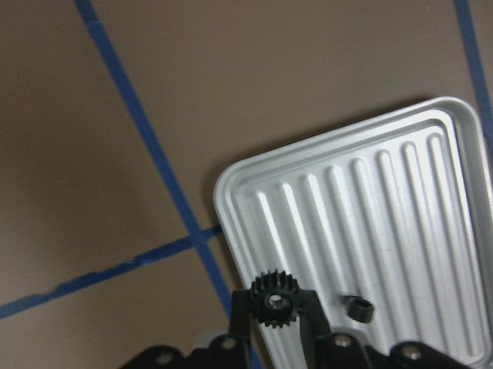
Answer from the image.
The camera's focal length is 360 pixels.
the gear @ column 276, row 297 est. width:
2.1 cm
